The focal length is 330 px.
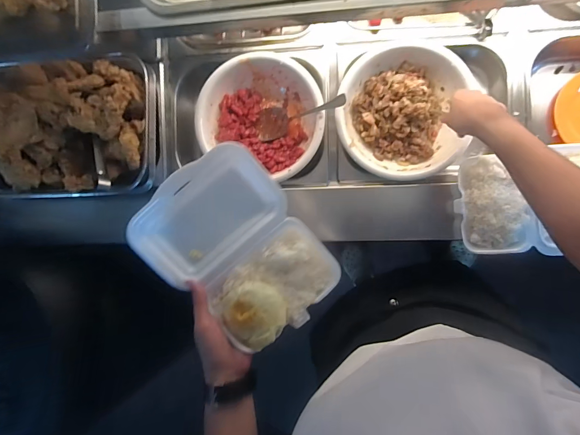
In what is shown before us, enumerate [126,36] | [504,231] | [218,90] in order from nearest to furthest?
[504,231]
[126,36]
[218,90]

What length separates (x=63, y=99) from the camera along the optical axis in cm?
63.8

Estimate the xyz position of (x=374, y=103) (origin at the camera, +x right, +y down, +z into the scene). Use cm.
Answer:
(16.4, -22.0, 63.2)

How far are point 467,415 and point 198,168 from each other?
1.210 ft

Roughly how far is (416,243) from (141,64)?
42.03 inches

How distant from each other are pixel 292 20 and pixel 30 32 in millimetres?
459

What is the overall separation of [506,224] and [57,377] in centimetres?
81.9

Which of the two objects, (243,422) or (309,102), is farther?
(309,102)

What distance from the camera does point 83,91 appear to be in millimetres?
627

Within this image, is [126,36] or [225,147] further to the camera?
[126,36]

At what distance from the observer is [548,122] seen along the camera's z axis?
613 mm

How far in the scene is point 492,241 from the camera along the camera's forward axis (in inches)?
21.67

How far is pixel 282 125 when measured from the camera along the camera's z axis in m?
0.69

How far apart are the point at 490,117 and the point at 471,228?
220mm

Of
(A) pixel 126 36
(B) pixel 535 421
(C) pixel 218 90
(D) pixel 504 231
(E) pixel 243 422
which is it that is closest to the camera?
(B) pixel 535 421

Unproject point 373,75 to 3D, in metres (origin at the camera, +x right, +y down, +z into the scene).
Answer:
(0.164, -0.276, 0.636)

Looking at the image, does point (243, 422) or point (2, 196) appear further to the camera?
point (2, 196)

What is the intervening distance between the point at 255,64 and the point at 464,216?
0.49 meters

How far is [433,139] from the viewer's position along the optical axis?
641 millimetres

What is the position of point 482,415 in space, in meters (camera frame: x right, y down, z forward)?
(0.136, 0.139, 0.225)

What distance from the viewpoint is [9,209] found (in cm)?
71.2

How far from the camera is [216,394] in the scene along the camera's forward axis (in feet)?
1.31

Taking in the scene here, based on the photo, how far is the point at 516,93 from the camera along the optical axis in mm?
576
